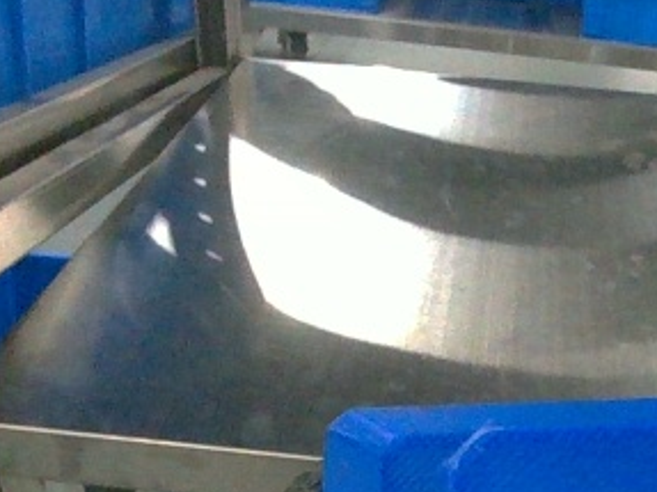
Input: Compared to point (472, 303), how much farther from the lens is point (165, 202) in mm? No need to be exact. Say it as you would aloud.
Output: one hundred forty-four millimetres
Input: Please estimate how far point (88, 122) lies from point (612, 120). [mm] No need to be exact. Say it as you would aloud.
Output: five hundred six millimetres
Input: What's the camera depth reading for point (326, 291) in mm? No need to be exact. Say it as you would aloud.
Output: six hundred forty-five millimetres
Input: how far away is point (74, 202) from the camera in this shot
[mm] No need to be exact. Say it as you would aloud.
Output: seven hundred nineteen millimetres
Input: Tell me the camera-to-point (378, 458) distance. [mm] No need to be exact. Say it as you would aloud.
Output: eighty-four millimetres
